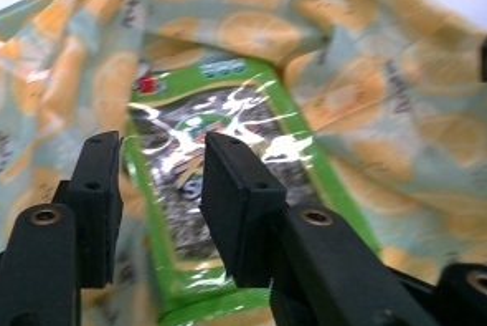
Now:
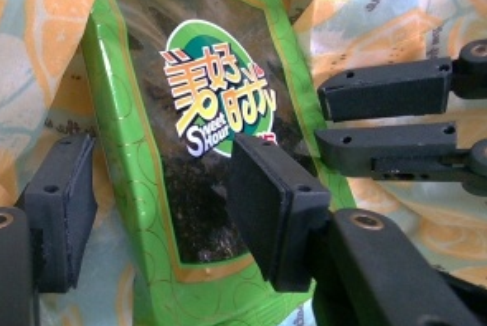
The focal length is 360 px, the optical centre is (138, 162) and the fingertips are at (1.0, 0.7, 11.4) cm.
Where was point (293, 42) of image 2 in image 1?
[286, 98]
